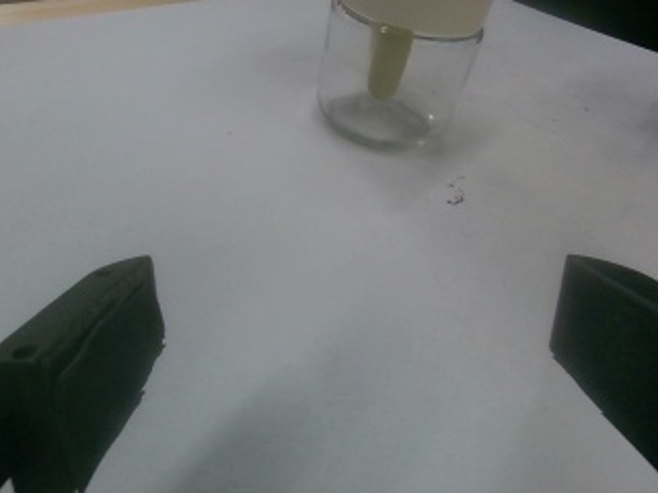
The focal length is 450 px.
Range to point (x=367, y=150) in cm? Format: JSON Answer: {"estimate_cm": 26.3}
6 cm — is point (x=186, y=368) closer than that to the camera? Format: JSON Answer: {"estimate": false}
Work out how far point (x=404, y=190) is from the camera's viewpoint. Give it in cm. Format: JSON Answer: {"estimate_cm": 24.3}
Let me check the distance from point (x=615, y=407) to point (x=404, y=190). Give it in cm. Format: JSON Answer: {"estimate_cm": 17.4}
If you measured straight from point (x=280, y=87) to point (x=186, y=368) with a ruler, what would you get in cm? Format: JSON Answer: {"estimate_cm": 21.3}
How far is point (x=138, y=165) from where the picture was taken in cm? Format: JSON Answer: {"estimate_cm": 21.8}
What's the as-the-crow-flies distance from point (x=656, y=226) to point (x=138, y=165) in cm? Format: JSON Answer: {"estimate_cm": 28.6}
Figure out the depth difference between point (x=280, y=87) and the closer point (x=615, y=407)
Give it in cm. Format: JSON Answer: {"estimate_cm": 22.1}
